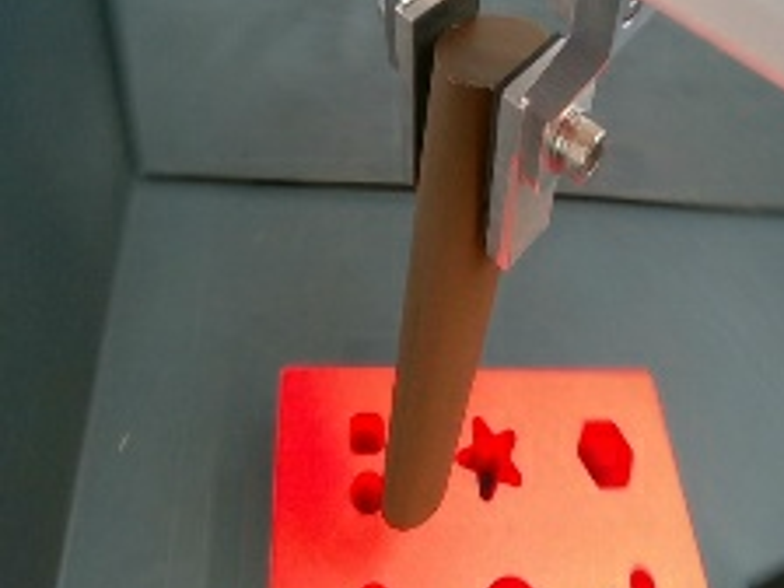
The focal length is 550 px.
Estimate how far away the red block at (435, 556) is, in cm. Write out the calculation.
Actual span ≈ 22.8 cm
Edges: (271, 556), (698, 556)
Span in pixels = 698 − 271 = 427 px
Distance from the camera = focal length × actual span ÷ span in pixels = 550 × 22.8 ÷ 427 = 29.4 cm
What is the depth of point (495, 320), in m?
0.410
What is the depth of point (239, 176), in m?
0.418
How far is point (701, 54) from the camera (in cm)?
46.8
